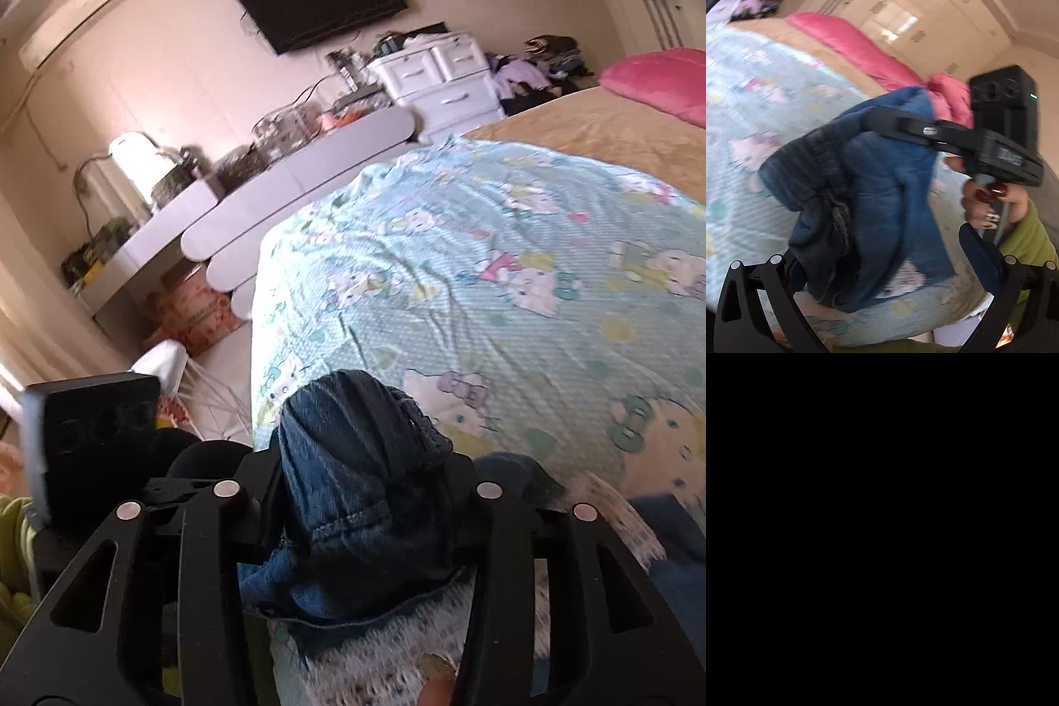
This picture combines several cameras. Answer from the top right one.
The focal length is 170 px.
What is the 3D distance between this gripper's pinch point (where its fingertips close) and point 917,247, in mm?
129

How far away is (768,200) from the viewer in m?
0.147

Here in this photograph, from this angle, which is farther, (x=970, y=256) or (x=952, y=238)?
(x=952, y=238)

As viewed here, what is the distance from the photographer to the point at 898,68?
34.09 inches

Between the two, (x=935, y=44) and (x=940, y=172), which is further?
(x=935, y=44)

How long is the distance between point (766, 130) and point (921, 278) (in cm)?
29.2

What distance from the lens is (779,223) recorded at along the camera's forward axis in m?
0.141

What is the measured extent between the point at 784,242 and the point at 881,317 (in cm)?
13.6

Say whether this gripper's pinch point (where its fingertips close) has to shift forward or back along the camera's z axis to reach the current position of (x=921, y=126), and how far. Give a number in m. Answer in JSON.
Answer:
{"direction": "back", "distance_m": 0.036}

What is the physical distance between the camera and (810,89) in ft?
1.083

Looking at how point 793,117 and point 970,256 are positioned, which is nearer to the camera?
point 970,256

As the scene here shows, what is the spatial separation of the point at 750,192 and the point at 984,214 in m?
0.247

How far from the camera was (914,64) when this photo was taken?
85.81 inches

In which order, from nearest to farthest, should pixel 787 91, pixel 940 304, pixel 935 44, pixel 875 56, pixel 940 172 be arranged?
pixel 940 304, pixel 787 91, pixel 940 172, pixel 875 56, pixel 935 44

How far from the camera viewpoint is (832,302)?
0.366 feet

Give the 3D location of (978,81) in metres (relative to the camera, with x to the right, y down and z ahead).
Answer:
(0.107, -0.110, 0.145)

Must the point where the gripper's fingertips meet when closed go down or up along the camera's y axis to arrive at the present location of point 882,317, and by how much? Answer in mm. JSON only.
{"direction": "down", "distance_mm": 127}

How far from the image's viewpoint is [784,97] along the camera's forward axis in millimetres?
255

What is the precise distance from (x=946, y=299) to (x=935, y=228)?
0.135 m

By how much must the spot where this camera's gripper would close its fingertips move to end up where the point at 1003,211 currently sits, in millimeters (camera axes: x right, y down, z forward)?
(120, 1, 11)

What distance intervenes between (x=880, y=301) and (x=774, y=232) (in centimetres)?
13.4

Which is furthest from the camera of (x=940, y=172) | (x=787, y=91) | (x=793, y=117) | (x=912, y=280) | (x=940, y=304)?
(x=940, y=172)

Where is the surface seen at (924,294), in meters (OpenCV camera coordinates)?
(0.057, 0.170, 0.189)

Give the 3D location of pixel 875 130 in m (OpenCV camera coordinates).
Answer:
(-0.004, -0.028, 0.097)

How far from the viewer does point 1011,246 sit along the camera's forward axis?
14.4 centimetres

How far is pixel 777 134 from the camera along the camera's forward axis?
0.204 m

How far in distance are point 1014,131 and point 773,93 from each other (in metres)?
0.371
